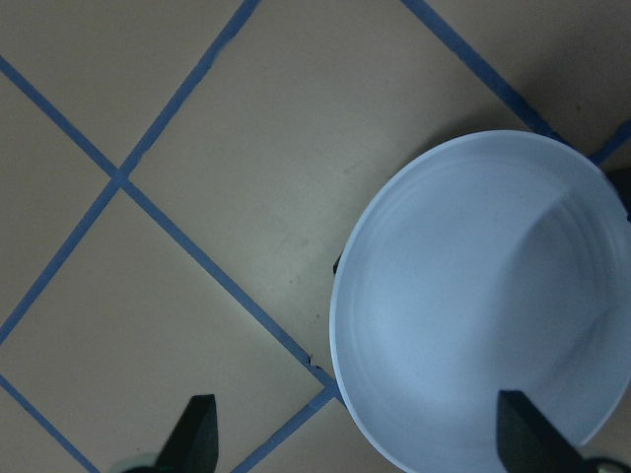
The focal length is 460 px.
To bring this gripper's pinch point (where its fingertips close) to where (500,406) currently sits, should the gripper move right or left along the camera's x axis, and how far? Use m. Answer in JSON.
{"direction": "right", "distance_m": 0.044}

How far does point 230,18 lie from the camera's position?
0.315 metres

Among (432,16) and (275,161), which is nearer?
(432,16)

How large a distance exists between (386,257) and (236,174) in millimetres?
131

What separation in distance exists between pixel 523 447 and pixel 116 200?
0.331m

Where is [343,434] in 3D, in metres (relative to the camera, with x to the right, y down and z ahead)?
(0.021, 0.158, 0.369)

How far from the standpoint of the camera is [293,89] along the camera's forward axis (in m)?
0.317

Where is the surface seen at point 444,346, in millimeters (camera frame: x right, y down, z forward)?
(83, 72, 303)

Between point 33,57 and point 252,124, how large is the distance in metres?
0.182

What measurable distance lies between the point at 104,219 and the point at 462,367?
293mm

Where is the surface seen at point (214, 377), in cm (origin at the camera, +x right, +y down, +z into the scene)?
(-8.6, 11.6, 37.8)

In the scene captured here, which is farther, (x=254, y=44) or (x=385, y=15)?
(x=254, y=44)

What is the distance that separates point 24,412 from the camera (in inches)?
16.66

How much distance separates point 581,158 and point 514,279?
8.4 cm

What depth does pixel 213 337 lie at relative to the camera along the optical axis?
370mm

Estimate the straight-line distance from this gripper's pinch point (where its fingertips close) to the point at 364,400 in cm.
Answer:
12.6

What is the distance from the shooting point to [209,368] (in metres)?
0.377

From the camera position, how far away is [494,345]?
29.9cm

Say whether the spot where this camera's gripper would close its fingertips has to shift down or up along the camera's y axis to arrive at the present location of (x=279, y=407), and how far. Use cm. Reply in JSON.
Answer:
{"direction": "down", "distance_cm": 8.0}

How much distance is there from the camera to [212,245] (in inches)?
13.92

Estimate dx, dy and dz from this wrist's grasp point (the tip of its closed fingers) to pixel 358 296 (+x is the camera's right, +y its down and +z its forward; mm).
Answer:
(12, -22, 120)

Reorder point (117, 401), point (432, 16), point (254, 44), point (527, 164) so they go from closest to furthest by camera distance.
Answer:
1. point (527, 164)
2. point (432, 16)
3. point (254, 44)
4. point (117, 401)

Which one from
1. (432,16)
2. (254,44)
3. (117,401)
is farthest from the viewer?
(117,401)

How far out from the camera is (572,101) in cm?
28.6

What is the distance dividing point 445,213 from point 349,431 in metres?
0.200

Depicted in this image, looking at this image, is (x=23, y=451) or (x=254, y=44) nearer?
(x=254, y=44)

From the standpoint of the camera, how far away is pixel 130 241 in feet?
1.202
